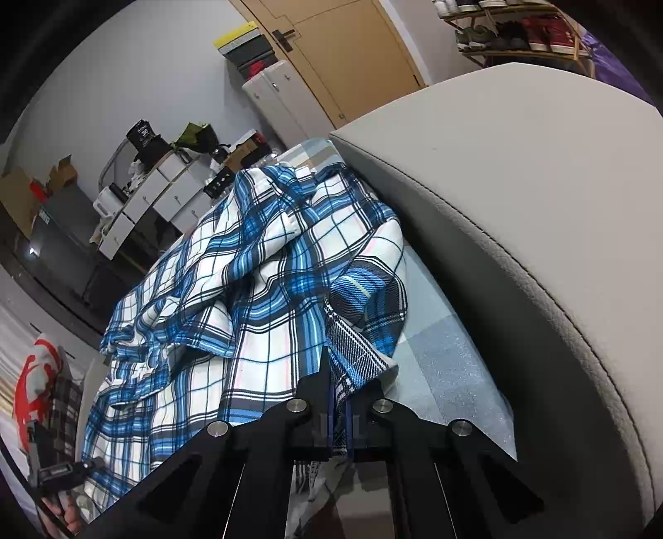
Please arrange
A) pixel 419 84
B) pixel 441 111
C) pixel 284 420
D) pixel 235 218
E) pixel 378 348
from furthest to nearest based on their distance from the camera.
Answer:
pixel 419 84, pixel 235 218, pixel 441 111, pixel 378 348, pixel 284 420

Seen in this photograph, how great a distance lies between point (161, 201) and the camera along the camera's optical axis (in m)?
1.19

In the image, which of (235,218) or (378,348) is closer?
(378,348)

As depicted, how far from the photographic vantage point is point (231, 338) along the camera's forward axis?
0.626 feet

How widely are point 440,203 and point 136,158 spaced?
5.572 feet

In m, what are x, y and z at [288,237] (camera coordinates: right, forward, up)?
(-0.044, 0.214, 0.041)

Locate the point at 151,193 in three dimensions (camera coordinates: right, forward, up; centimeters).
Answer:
(-110.9, 113.3, 54.9)

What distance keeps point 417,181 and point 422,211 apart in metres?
0.02

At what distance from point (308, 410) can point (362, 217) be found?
156mm

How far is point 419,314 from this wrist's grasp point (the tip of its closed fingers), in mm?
48

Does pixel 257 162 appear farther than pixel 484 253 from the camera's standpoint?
Yes

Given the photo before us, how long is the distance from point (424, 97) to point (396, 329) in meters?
0.26

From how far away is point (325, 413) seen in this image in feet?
0.26

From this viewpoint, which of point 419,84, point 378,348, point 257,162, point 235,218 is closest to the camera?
point 378,348

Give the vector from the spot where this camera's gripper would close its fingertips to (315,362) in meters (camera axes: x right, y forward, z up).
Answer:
(-0.015, 0.015, -0.008)

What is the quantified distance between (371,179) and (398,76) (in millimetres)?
1896

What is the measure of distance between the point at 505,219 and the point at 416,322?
0.07m

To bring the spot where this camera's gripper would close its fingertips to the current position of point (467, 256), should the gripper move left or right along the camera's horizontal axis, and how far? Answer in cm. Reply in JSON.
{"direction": "right", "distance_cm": 5.8}

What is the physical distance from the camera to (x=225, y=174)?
106.5cm

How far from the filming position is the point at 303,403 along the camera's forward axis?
0.08 m

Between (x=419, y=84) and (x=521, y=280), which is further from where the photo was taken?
(x=419, y=84)

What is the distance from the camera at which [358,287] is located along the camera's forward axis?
0.442 feet

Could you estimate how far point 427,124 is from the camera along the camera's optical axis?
0.554 feet

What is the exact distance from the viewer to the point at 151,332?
0.939 ft

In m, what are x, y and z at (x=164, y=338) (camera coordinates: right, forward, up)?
(-0.171, 0.203, -0.051)

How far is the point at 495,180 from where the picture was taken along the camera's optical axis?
0.10 metres

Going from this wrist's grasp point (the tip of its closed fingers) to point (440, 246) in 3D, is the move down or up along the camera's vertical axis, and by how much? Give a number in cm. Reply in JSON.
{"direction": "up", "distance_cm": 5.9}
